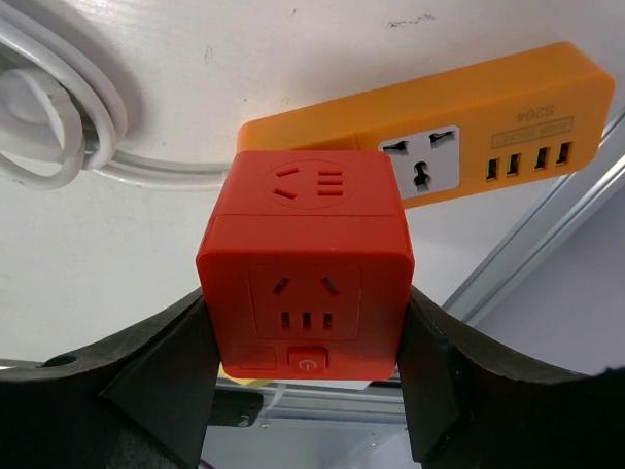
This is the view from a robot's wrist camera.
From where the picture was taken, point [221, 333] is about 12.4 cm away.
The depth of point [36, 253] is 24.9 cm.
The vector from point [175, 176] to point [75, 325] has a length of 17.5 cm.
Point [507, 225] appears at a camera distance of 25.1 cm.
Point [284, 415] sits 44.6 cm from the camera.
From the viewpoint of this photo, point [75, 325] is 30.7 cm away.
